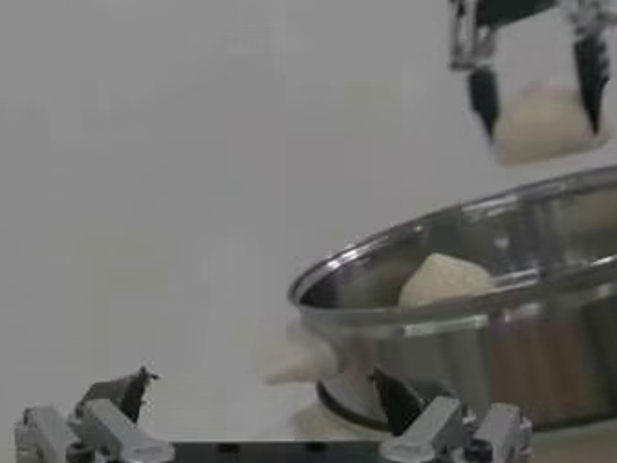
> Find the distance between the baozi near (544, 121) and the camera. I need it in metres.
0.411 metres
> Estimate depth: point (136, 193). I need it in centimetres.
65.7 centimetres
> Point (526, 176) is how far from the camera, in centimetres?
77.3 centimetres
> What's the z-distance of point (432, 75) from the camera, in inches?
28.9 inches
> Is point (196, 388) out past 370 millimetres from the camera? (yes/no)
yes
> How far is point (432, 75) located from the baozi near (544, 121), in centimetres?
34.1 centimetres
